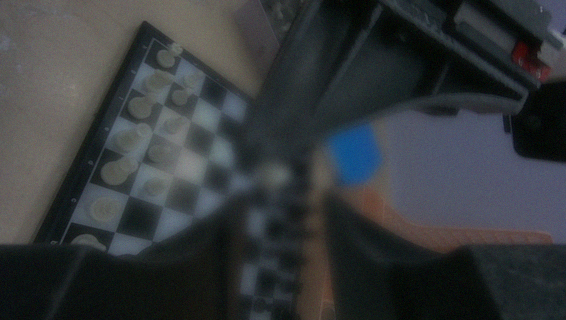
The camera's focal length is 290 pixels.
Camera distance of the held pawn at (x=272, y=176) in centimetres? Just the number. 13.1
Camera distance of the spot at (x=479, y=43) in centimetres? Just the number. 10.8
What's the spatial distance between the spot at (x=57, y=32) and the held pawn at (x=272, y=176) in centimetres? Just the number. 25.0
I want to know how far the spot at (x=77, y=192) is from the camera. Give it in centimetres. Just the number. 21.8
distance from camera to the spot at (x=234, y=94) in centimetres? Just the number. 35.9
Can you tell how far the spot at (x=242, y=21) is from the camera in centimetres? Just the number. 40.1
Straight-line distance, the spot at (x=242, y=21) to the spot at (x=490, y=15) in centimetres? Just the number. 35.5
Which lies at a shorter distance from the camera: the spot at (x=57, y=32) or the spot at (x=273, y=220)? spot at (x=57, y=32)
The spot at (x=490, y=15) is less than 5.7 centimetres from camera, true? no
